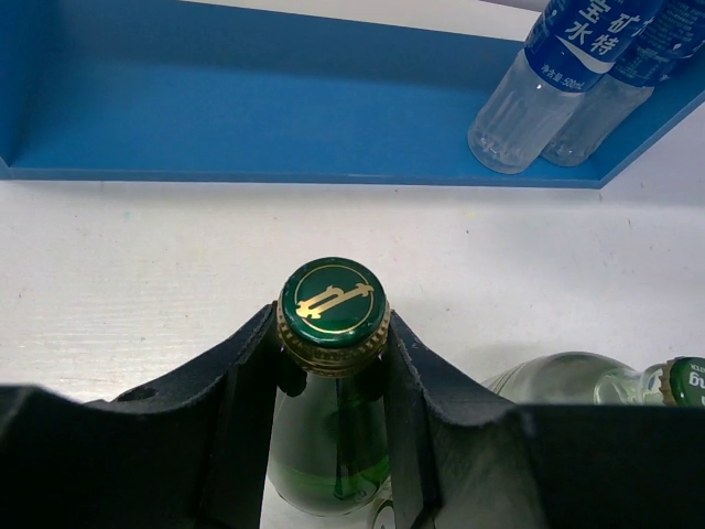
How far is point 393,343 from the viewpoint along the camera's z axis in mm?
114

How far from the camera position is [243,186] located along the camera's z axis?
0.331 metres

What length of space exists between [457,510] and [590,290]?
1.182 ft

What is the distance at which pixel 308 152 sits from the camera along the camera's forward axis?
1.143 ft

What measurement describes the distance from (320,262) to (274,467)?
0.295 feet

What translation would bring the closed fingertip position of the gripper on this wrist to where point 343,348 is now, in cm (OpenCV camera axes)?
(0.4, 0.4, -3.6)

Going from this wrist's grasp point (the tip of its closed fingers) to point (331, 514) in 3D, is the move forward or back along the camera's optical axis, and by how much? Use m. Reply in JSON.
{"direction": "forward", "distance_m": 0.024}

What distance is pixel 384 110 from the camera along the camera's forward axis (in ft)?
1.276

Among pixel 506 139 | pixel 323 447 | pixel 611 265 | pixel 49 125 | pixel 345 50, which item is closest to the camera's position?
pixel 323 447

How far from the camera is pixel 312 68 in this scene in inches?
15.46

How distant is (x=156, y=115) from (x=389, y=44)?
24.1cm

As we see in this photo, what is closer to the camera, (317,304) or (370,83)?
(317,304)

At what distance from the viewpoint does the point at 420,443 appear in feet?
0.208

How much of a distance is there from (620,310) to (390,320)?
0.318m

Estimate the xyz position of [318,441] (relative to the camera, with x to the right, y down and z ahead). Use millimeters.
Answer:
(-11, 59, 145)

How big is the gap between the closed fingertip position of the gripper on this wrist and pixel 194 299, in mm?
165

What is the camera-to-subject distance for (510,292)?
0.342 meters

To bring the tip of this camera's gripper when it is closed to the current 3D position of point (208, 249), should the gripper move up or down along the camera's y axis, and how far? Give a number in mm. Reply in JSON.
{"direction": "up", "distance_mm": 30}

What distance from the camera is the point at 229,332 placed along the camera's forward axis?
0.279 meters

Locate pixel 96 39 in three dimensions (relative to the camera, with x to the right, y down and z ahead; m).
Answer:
(-0.209, -0.187, 0.350)

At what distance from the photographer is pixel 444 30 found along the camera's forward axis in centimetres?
47.5

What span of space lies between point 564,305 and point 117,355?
1.075 ft

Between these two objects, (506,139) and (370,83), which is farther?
(370,83)

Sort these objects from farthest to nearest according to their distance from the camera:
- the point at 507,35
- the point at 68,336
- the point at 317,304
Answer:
the point at 507,35 → the point at 68,336 → the point at 317,304

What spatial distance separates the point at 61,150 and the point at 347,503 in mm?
297

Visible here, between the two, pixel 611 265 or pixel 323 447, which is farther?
pixel 611 265

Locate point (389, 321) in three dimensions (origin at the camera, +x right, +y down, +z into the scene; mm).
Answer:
(11, 16, 127)
